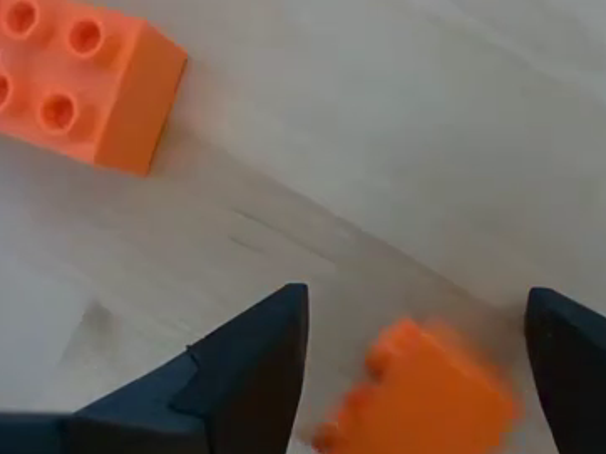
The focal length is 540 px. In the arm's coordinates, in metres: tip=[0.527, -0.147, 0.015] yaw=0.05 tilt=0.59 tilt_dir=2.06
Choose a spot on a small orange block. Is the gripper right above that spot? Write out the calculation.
Small orange block: pixel (405, 423)
Spot straight below the gripper: (427, 312)
Error right in the picture ~ -0.002 m
Error up in the picture ~ -0.020 m
Picture right, in the arm's axes = (cos(yaw), sin(yaw)) = (cos(0.05), sin(0.05)) = (0.999, 0.050)
Picture up, in the arm's axes = (-sin(yaw), cos(yaw)) = (-0.050, 0.999)
Move = error right * picture right + error up * picture up = -0.002 * (0.999, 0.050) + (-0.020) * (-0.050, 0.999) = (-0.001, -0.020) m
New position = tip + move = (0.527, -0.147) + (-0.001, -0.020) = (0.526, -0.167) m
Distance to move = sqrt((-0.001)**2 + (-0.020)**2) = 0.02002 m
Lined up (within 0.02 m)? 0.02002 >= 0.02, so no
